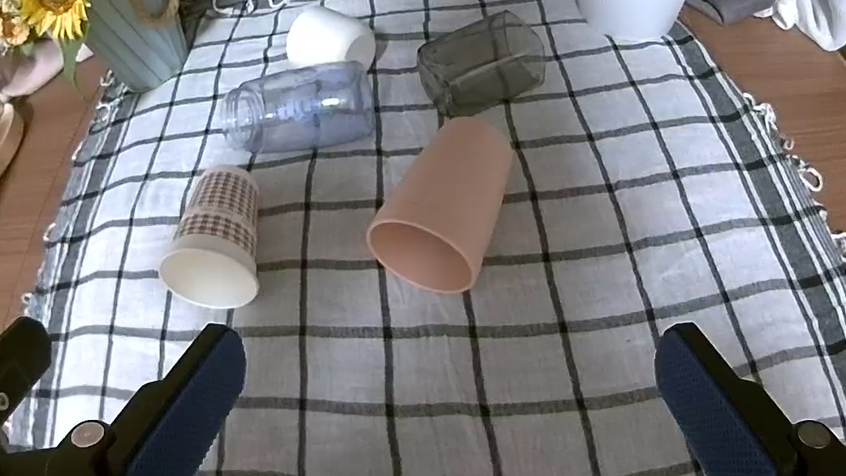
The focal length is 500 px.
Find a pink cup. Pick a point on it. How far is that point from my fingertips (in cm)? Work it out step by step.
Where the fingertips would meet: pixel (452, 322), depth ≈ 12.9 cm
Pink cup: pixel (446, 207), depth ≈ 29.4 cm
Forward = object depth − fingertip depth = 29.4 − 12.9 = 16.5 cm
Right of the fingertips ≈ -0.2 cm
Down from the fingertips ≈ -2.3 cm
Distance = √(forward² + right² + down²) = √(16.5² + (-0.2)² + (-2.3)²) = 16.7 cm
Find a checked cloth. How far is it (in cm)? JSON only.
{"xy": [442, 398], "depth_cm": 28.8}
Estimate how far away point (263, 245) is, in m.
0.370
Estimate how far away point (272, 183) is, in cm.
40.7
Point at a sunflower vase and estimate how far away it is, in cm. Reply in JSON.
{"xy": [134, 24], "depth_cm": 44.3}
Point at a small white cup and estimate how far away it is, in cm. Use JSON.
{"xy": [330, 36], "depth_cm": 42.9}
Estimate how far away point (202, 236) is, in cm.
30.1
